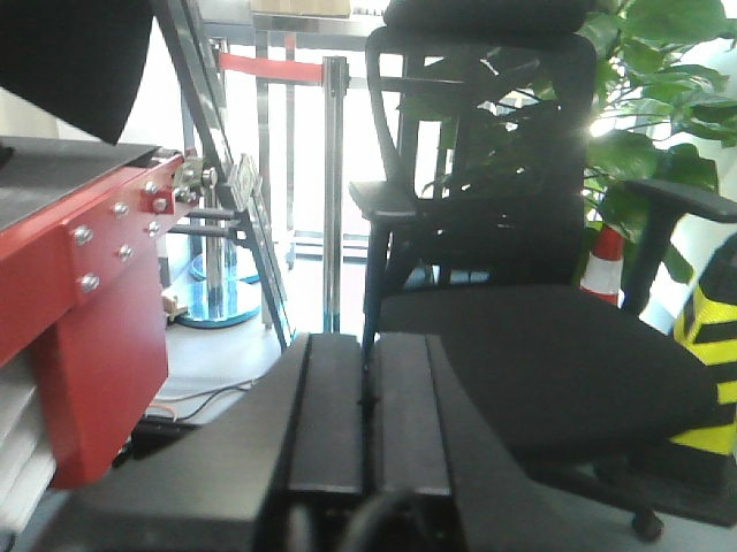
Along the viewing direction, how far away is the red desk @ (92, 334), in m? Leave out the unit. 0.652
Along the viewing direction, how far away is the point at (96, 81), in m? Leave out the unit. 0.711
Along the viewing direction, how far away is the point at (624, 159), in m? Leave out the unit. 1.274
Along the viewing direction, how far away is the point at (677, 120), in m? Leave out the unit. 1.490
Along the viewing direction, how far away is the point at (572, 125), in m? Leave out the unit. 1.190
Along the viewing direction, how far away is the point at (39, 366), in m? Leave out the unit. 0.596
